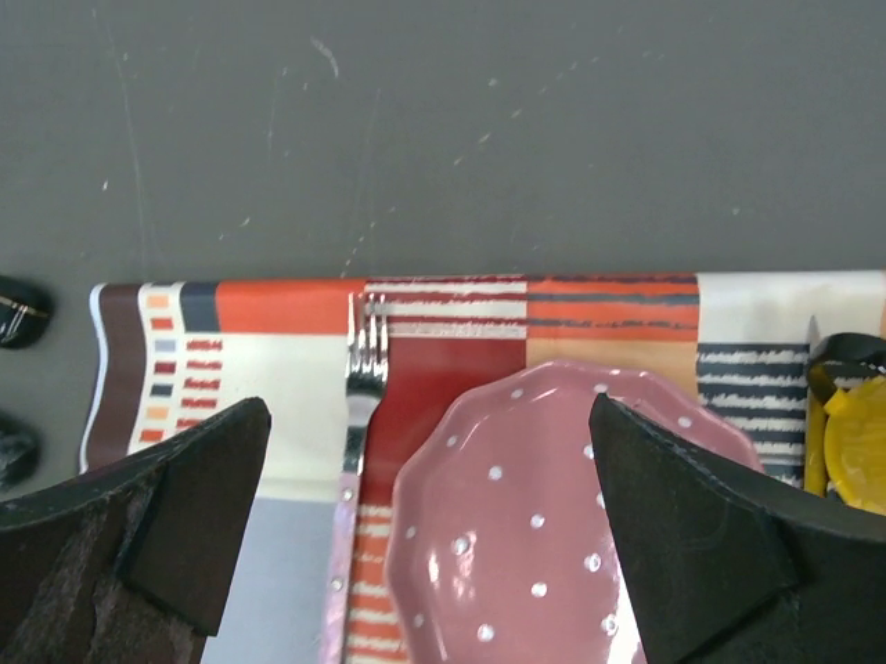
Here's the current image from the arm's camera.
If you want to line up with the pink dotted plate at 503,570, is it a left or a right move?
Right for the pink dotted plate at 503,570.
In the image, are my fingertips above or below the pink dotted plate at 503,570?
The fingertips appear above the pink dotted plate at 503,570 in the image.
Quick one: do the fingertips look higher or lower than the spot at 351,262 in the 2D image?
In the 2D image, the fingertips appear lower than the spot at 351,262.
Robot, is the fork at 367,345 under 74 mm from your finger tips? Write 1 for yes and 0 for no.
0
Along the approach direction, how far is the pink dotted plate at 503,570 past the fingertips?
I'd say 0.6 cm.
